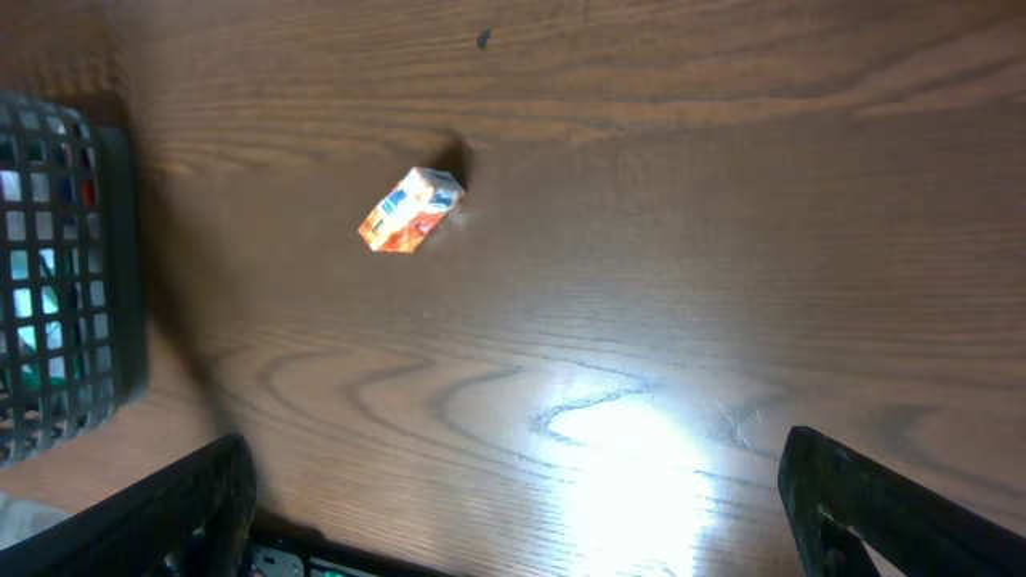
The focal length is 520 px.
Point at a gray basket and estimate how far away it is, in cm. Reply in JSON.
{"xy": [72, 353], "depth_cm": 53.3}
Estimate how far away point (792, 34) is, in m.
0.327
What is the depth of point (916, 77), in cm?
30.5
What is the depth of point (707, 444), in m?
0.375
